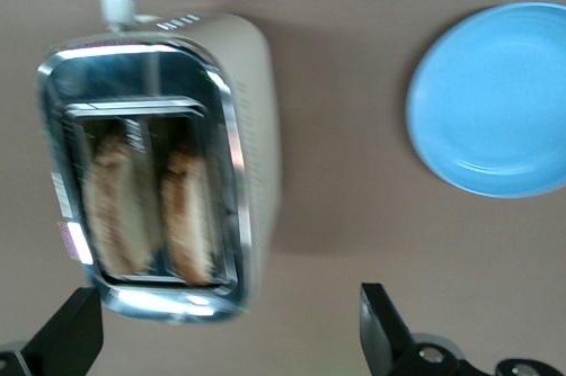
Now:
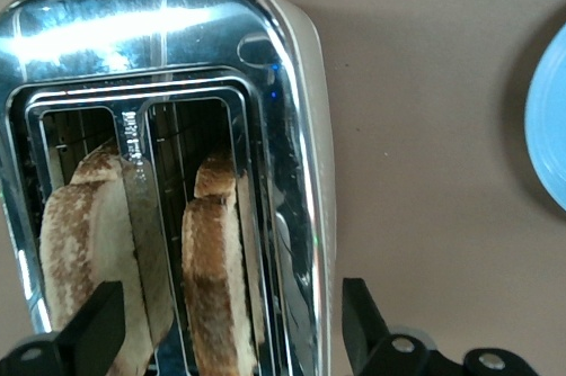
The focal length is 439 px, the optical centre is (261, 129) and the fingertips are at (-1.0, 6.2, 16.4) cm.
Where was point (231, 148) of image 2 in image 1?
[195, 143]
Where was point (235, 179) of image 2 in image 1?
[197, 161]
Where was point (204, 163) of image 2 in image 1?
[180, 150]
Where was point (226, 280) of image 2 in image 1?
[189, 217]
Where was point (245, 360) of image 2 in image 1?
[204, 262]
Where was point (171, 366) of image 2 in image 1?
[163, 268]
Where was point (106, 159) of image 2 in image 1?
[121, 149]
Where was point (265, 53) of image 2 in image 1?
[212, 91]
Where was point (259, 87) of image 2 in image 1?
[210, 109]
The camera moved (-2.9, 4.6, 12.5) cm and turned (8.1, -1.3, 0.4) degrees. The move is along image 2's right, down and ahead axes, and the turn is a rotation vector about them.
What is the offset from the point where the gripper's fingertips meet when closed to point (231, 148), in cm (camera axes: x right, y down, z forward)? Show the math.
In image 1: (195, 143)
Lens distortion: small
Without the rotation = (195, 143) rotated by (-8.1, 1.3, -0.4) degrees = (205, 206)
Disparity in y = 206 - 148 = 58 px
Pixels from centre = 206 - 129 = 77 px
Depth = (focal length * move down - pixels from centre * move ahead) / disparity = (439 * 4.6 - 77 * 12.5) / 58 = (2019.4 - 962.5) / 58 = 1056.9 / 58 = 18.2 cm
Right of the camera = (x - centre x) * depth / focal length = (231 - 261) * 18.2 / 439 = -1.2 cm
Down from the camera = (y - centre y) * depth / focal length = (148 - 129) * 18.2 / 439 = 0.8 cm
From the fingertips = (right, down, depth) - fingertips = (-1.2, 0.8, 18.2) - (-1.0, 6.2, 16.4) = (-0.2, -5.4, 1.8) cm
If I closed now, would that point be between the fingertips? no
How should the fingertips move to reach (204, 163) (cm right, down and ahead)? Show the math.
In image 1: (180, 150)
Lens distortion: small
Without the rotation = (180, 150) rotated by (-8.1, 1.3, -0.4) degrees = (189, 213)
Disparity in y = 213 - 163 = 50 px
Pixels from centre = 213 - 129 = 84 px
Depth = (focal length * move down - pixels from centre * move ahead) / disparity = (439 * 4.6 - 84 * 12.5) / 50 = (2019.4 - 1050) / 50 = 969.4 / 50 = 19.4 cm
Right of the camera = (x - centre x) * depth / focal length = (204 - 261) * 19.4 / 439 = -2.5 cm
Down from the camera = (y - centre y) * depth / focal length = (163 - 129) * 19.4 / 439 = 1.5 cm
From the fingertips = (right, down, depth) - fingertips = (-2.5, 1.5, 19.4) - (-1.0, 6.2, 16.4) = (-1.5, -4.7, 3.0) cm
If I closed now, would that point be between the fingertips? no
